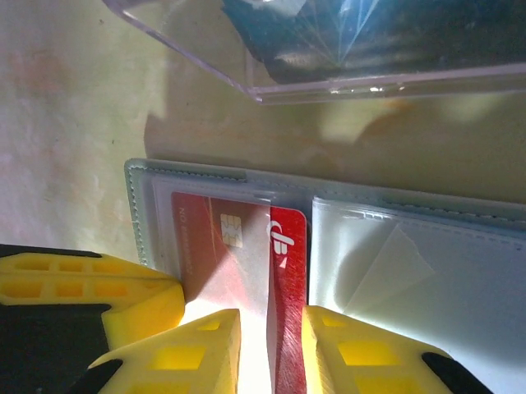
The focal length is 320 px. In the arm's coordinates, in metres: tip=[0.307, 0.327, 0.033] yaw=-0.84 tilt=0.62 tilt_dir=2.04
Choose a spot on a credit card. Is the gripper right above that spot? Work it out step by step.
Credit card: at (246, 263)
Where the gripper would land: (288, 305)
Error right in the image ≈ -0.016 m
Error up in the image ≈ 0.010 m
Image right, in the arm's axes = (cos(yaw), sin(yaw)) = (cos(-0.84), sin(-0.84)) = (0.667, -0.745)
Image up, in the arm's axes = (-sin(yaw), cos(yaw)) = (0.745, 0.667)
Move = error right · image right + error up · image up = -0.016 · (0.667, -0.745) + 0.010 · (0.745, 0.667) = (-0.003, 0.019) m
Target = tip + move = (0.307, 0.327) + (-0.003, 0.019) = (0.304, 0.346) m
Length of the move = √((-0.003)² + 0.019²) = 0.019 m
Lined up (within 0.02 m)? 0.019 < 0.02, so yes
